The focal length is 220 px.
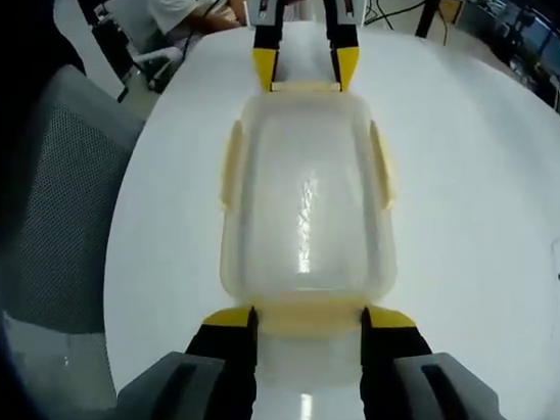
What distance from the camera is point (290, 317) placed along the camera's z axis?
0.111 meters

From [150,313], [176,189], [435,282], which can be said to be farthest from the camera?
[176,189]

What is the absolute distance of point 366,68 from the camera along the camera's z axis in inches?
8.98

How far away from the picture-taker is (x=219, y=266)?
0.526 feet

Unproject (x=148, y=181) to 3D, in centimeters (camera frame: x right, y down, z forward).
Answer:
(-14.2, -3.1, 20.1)

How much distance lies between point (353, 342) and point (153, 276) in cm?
17.2

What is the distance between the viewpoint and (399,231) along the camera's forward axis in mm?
152

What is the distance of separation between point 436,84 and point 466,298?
11.22 inches

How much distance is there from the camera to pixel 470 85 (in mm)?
213

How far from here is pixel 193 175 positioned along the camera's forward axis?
19.4 cm

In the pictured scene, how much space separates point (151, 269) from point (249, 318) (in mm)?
126

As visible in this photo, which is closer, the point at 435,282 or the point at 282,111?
the point at 435,282

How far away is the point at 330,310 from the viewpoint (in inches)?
4.29

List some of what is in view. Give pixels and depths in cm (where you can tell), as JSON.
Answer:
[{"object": "white table", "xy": [480, 198], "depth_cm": 14.9}, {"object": "clear plastic container", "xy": [307, 203]}]

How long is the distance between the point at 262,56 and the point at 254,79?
0.313 feet

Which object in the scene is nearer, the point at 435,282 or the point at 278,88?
the point at 435,282

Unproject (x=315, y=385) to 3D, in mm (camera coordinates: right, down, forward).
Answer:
(22, 129, 119)

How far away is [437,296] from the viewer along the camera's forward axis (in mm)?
128
